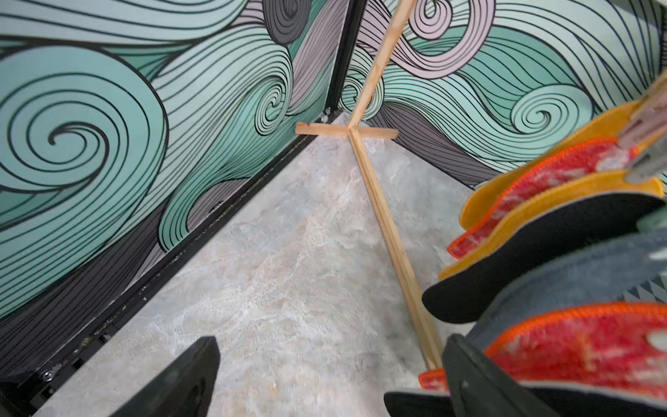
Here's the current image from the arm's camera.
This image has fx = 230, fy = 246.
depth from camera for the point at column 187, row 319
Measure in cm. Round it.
30 cm.
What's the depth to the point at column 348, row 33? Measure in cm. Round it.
54 cm.
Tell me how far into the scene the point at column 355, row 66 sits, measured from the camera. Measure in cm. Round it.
60 cm.
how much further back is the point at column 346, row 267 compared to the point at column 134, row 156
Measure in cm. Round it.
14 cm.
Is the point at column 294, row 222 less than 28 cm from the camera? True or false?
False.
